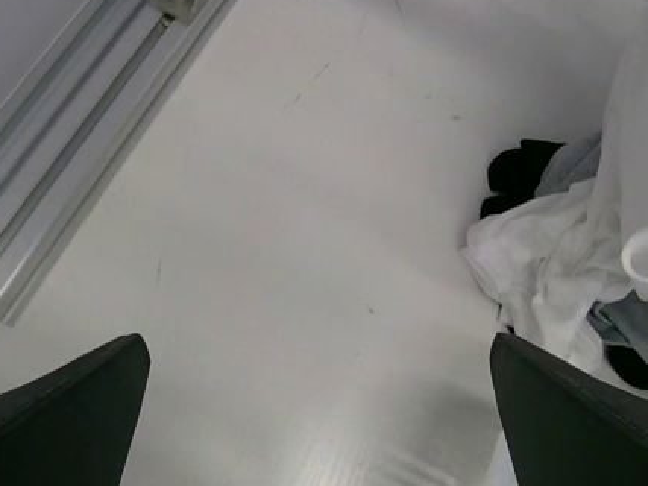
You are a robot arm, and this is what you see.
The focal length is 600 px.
distant one of the point at x=402, y=290, the point at x=509, y=375: the point at x=402, y=290
the point at x=141, y=451 depth value: 36.7 cm
Euclidean the point at x=437, y=277–the point at x=443, y=302: 2.0 cm
lens-to-point at x=345, y=100 distance: 48.2 cm
the point at x=443, y=302 camera range: 43.9 cm
estimated depth of the point at x=59, y=59: 44.5 cm
camera range to the point at x=437, y=277: 44.5 cm
